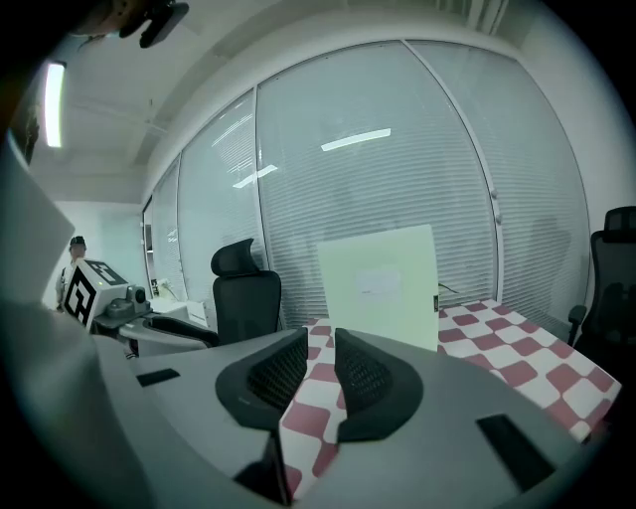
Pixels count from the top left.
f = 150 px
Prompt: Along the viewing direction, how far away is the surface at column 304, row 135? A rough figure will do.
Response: about 660 millimetres

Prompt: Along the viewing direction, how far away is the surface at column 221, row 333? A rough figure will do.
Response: about 719 millimetres

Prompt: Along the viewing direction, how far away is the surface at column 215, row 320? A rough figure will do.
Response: about 978 millimetres

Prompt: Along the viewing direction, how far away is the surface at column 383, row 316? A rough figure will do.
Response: about 290 millimetres

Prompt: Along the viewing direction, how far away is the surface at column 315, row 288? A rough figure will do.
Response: about 708 millimetres

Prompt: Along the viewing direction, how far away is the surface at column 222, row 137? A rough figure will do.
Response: about 861 millimetres

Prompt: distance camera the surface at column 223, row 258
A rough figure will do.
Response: about 729 millimetres

